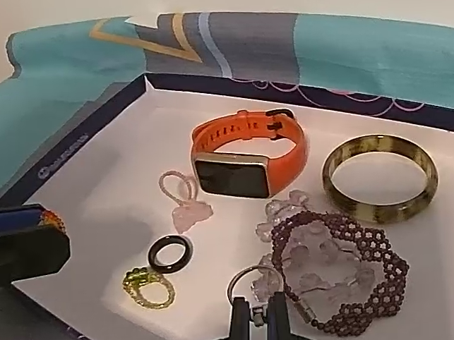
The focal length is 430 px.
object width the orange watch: 6.3 cm.
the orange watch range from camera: 22.9 cm.
